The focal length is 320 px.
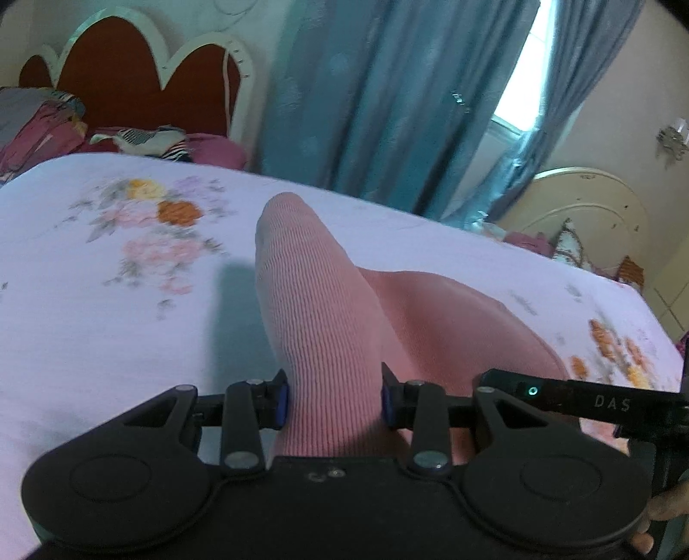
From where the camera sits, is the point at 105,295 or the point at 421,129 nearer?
the point at 105,295

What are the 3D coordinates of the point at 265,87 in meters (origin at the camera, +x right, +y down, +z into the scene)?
(-0.291, -0.816, 1.066)

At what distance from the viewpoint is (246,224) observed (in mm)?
375

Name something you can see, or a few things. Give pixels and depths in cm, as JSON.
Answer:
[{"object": "floral bedsheet", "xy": [108, 302], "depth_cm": 22.6}, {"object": "cream headboard", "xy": [581, 207], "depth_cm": 136.6}, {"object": "red heart-shaped headboard", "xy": [129, 82], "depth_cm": 90.7}, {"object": "pink ribbed knit garment", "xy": [319, 328], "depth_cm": 13.8}]

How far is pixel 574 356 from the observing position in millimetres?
397

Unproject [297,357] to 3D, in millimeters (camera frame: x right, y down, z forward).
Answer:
(-17, 27, 130)

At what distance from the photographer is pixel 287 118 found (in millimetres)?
1100

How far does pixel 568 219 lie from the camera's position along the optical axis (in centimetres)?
142.2

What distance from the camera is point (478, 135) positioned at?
3.608 feet

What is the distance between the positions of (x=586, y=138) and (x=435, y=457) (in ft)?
6.30

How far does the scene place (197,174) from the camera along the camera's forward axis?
42.8 centimetres

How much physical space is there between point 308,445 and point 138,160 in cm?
51.4

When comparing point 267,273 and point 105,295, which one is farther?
point 105,295

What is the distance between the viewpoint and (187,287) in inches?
10.79

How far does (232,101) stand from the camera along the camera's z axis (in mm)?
1058

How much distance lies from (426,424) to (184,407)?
0.223 ft

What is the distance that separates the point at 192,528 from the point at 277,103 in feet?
4.24

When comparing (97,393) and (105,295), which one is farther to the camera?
(105,295)
